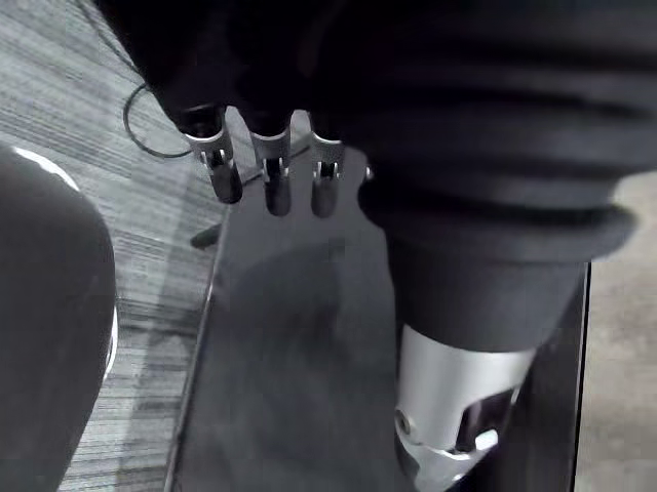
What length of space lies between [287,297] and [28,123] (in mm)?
532

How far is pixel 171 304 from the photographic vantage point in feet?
2.011

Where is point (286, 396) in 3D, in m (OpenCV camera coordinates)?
(-0.040, 0.114, 0.251)

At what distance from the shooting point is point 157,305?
0.596 metres

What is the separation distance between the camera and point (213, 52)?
0.199ft

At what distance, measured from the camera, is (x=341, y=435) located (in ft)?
0.646

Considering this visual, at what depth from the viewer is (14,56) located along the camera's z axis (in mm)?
458

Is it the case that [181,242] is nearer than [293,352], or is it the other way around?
[293,352]

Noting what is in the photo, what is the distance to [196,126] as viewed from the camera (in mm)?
113

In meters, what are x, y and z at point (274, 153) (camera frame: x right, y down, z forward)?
(-0.030, -0.050, 0.149)

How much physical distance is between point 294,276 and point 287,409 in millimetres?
111

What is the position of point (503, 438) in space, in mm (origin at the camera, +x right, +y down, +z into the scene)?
(69, 75, 126)

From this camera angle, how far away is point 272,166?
0.512 feet

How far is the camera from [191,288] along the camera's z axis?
638 mm

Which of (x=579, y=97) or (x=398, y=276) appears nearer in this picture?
(x=579, y=97)

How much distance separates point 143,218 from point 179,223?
0.205ft

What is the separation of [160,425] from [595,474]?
0.703 m

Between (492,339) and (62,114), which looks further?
(62,114)

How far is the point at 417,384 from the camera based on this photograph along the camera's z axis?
0.237 feet

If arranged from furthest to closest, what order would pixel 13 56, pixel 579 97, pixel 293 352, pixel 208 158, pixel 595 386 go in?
pixel 13 56, pixel 293 352, pixel 208 158, pixel 595 386, pixel 579 97

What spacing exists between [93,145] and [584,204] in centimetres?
68.5

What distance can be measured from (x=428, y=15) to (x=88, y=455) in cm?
74.7

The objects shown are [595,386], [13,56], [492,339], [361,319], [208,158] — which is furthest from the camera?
[13,56]
